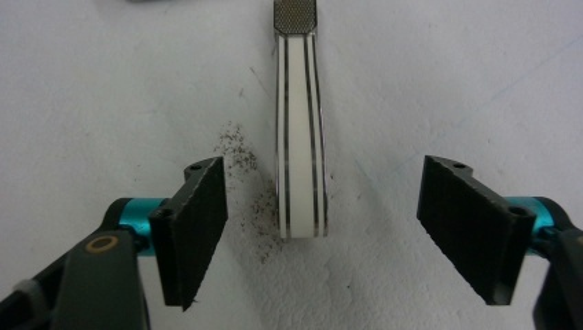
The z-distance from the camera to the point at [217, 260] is 4.5 inches.
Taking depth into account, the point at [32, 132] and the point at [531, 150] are 7.7 inches apart.
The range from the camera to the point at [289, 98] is 4.1 inches.
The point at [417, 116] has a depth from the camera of 4.6 inches.
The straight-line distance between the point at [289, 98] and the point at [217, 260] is 2.6 inches.
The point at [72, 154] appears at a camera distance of 4.6 inches.
